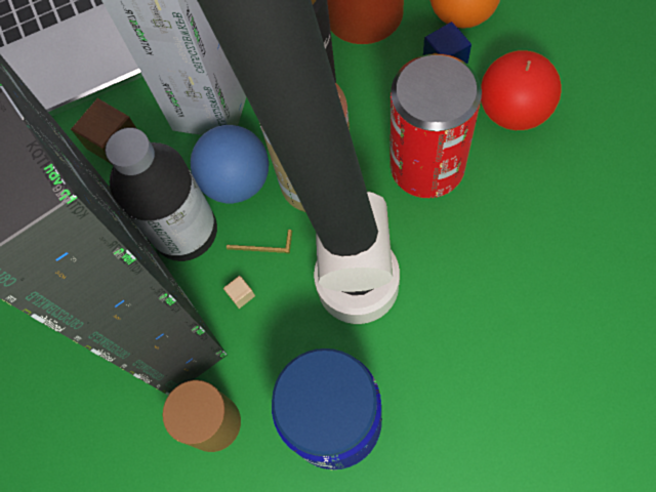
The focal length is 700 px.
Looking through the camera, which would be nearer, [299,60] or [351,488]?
[299,60]

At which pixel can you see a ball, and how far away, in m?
(230, 164), 0.569 m

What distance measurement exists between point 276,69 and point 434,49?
0.396 metres

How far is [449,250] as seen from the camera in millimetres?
594

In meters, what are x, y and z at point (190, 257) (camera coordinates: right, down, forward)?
(-0.119, 0.010, 0.604)

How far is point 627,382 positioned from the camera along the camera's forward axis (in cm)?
54.3

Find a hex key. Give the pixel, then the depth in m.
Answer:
[265, 249], 0.603 m

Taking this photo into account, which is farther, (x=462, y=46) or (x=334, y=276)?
(x=462, y=46)

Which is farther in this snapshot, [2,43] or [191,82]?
[2,43]

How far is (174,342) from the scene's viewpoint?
19.06 inches

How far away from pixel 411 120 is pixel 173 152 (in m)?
0.177

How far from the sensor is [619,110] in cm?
63.0

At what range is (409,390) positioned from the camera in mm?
554

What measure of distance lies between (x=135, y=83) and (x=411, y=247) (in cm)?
31.4

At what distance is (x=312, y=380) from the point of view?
0.460 meters

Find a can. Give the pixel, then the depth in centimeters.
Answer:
(433,123), 50.1 centimeters

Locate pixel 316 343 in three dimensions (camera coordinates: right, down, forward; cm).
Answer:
(-1.0, 8.0, 57.3)

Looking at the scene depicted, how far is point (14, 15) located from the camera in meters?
0.708

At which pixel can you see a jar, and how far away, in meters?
[327,408], 0.453 meters

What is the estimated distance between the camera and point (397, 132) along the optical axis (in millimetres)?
537

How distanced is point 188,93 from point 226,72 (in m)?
0.037
